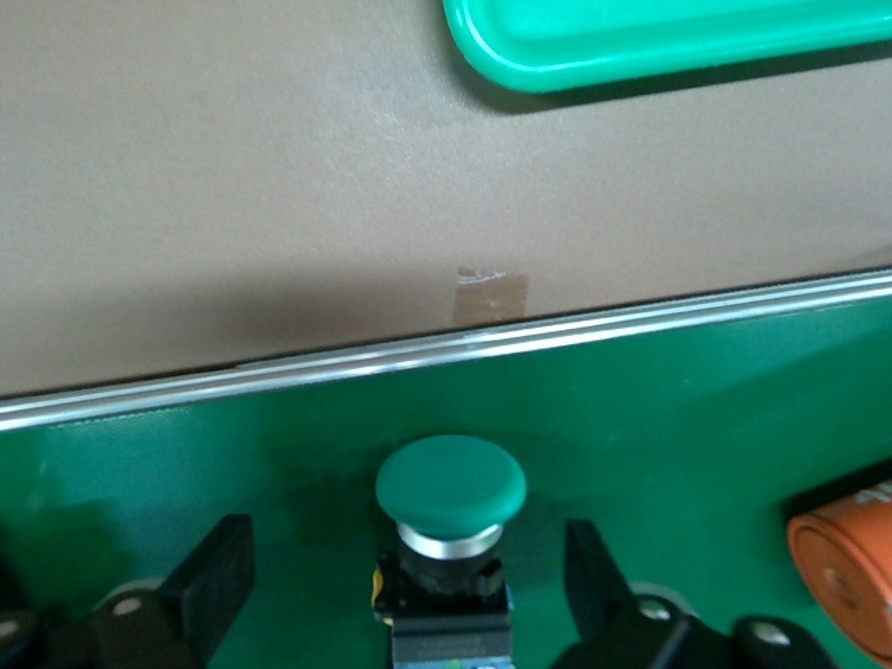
Query: Viewed from the camera, which direction does the green-capped button at [450, 487] move if it trades places with the orange cylinder at [841, 542]: right or left?
(1) left (2) right
Result: 2
Query: If objects are stored in an array ordered by image column, with index 0 at the left, which gets the last index: the orange cylinder at [841, 542] or the green-capped button at [450, 487]?
(1) the green-capped button (2) the orange cylinder
Result: 2
